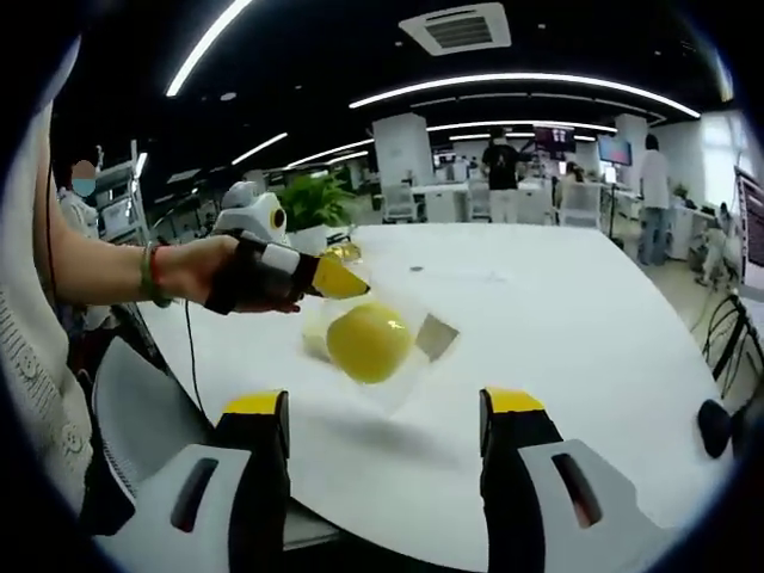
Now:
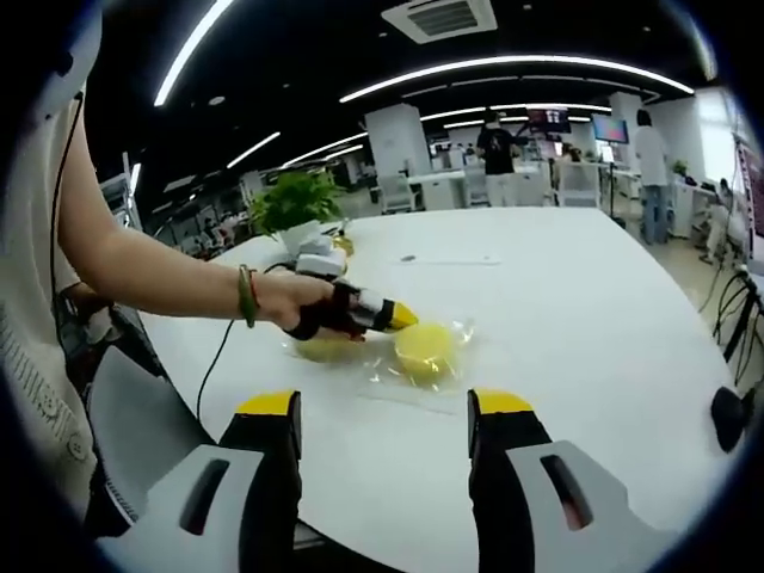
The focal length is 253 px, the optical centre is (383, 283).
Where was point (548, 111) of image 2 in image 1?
[554, 130]
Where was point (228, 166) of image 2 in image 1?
[233, 163]
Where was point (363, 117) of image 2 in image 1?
[371, 124]
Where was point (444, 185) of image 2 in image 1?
[447, 197]
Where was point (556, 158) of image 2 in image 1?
[560, 177]
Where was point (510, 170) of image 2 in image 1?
[513, 186]
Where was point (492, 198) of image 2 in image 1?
[494, 213]
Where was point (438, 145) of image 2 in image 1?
[442, 156]
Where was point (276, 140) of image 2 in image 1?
[283, 140]
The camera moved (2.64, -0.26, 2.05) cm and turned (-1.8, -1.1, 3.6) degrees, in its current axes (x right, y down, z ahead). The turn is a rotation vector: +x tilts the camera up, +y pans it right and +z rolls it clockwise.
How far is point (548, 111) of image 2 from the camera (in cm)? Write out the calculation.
In image 1: (554, 130)
Lens distortion: too large to triangulate
Depth ≈ 215.5 cm
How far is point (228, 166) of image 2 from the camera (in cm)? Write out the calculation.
In image 1: (233, 163)
Lens distortion: too large to triangulate
Depth ≈ 459.8 cm
